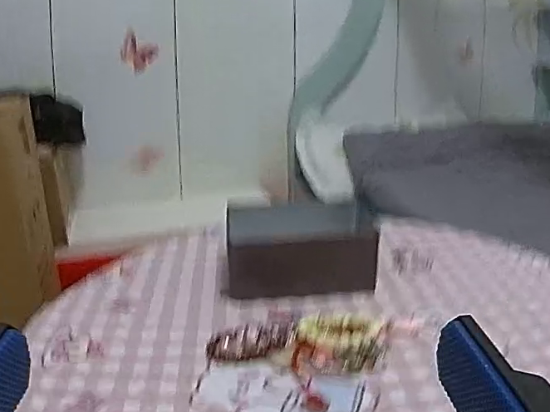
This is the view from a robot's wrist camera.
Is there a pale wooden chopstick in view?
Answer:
No
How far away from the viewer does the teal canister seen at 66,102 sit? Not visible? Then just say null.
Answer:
null
